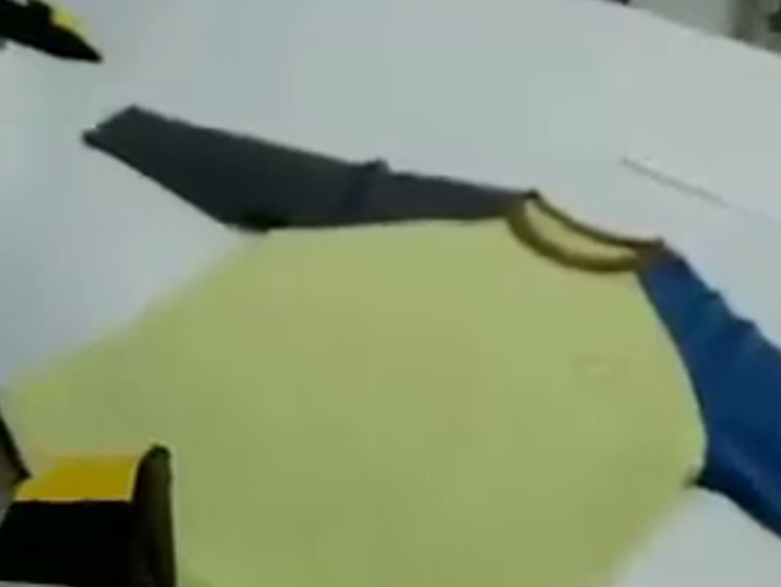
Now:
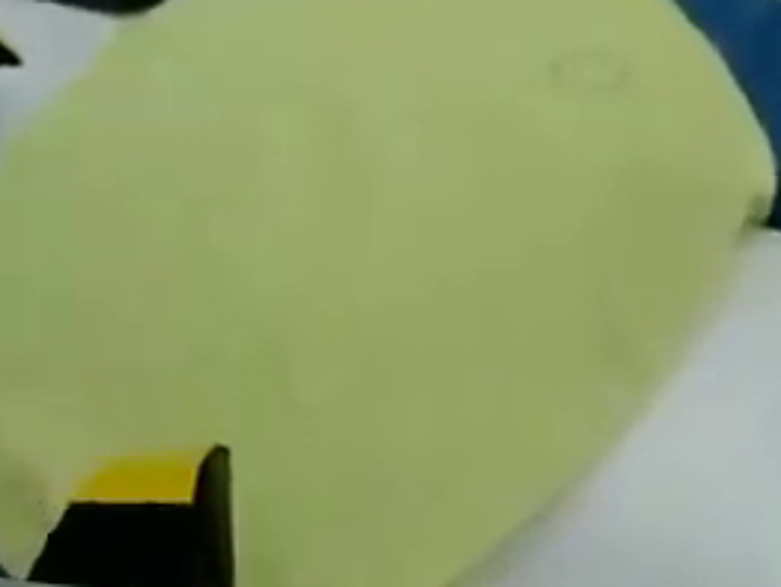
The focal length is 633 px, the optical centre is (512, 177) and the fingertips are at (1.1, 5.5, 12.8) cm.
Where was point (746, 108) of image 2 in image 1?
[694, 403]
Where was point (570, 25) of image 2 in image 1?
[583, 328]
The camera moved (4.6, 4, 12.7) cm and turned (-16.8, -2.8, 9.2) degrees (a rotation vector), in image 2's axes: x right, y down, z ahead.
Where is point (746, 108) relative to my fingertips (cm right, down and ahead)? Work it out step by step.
Match in image 1: (694, 403)
Lens distortion: too large to triangulate
Estimated depth ≈ 24.5 cm
Right of the camera ≈ 9.5 cm
Down from the camera ≈ -2.8 cm
Offset = (right, down, depth) − fingertips = (9.5, -2.8, 24.5) − (1.1, 5.5, 12.8) = (8.4, -8.3, 11.7) cm
Is that point where the fingertips would close? no
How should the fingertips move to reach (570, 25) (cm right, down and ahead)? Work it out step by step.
Match in image 1: (583, 328)
Lens distortion: too large to triangulate
Estimated depth ≈ 29.2 cm
Right of the camera ≈ 2.7 cm
Down from the camera ≈ -7.2 cm
Offset = (right, down, depth) − fingertips = (2.7, -7.2, 29.2) − (1.1, 5.5, 12.8) = (1.6, -12.7, 16.4) cm
Is that point where the fingertips would close? no
